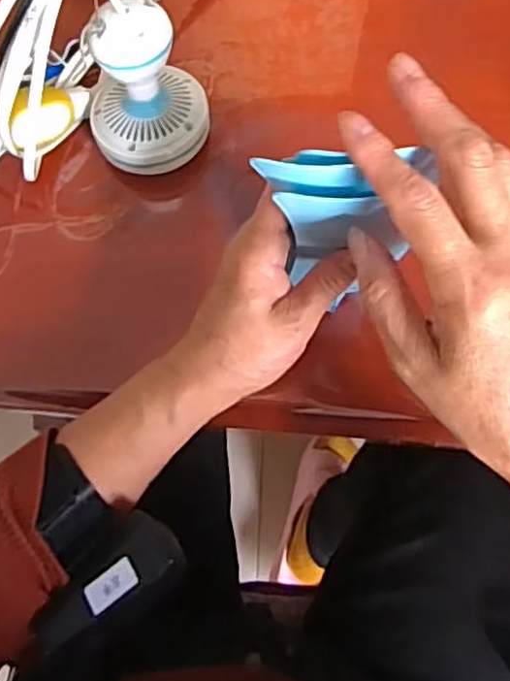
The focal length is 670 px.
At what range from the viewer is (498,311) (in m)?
0.26

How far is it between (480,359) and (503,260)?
0.124 feet

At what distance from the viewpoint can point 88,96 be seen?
1.498 ft

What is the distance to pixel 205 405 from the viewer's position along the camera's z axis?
0.36 meters

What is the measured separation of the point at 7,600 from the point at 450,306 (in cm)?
23.8

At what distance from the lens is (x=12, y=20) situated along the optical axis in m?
0.34

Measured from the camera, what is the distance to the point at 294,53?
0.50 meters

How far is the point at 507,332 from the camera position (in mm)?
261

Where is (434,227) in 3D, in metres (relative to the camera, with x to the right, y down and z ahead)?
(0.067, -0.044, 0.255)

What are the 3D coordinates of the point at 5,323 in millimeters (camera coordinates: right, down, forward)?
(-193, -15, 512)

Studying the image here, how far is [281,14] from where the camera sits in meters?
0.51

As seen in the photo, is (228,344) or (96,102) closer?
(228,344)

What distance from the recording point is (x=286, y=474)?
45.86 inches

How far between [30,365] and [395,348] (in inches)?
13.17

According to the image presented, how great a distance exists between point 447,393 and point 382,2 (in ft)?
1.28

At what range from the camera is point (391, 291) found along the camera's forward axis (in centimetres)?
28.8

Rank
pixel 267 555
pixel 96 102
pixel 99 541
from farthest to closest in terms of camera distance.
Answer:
pixel 267 555 > pixel 96 102 > pixel 99 541

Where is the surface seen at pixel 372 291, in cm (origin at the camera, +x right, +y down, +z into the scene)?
(4.9, -2.3, 28.9)

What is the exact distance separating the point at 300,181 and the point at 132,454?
163 millimetres

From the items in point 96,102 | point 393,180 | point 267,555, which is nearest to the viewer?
point 393,180

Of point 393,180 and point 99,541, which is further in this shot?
point 99,541

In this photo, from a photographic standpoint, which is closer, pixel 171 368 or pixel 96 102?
pixel 171 368

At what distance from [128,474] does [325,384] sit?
303 mm
